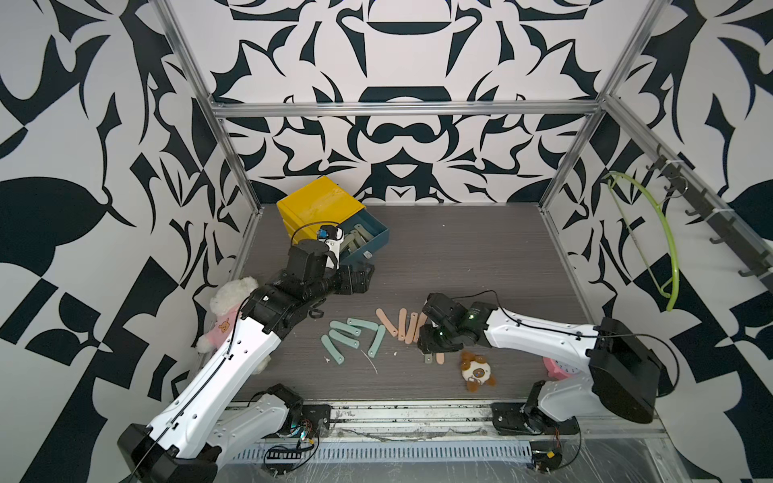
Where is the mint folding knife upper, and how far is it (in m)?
(335, 325), 0.907 m
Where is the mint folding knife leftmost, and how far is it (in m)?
(339, 358), 0.847 m
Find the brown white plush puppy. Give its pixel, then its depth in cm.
(476, 369), 80.4 cm
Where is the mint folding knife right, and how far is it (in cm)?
(376, 341), 88.1 cm
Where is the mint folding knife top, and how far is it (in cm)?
(373, 327), 90.8 cm
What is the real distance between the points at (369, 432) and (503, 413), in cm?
33.5
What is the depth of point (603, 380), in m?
0.431
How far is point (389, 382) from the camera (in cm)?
81.5
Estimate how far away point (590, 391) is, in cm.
50.6
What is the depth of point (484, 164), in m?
1.140
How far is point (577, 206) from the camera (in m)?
1.073
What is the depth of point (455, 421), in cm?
76.6
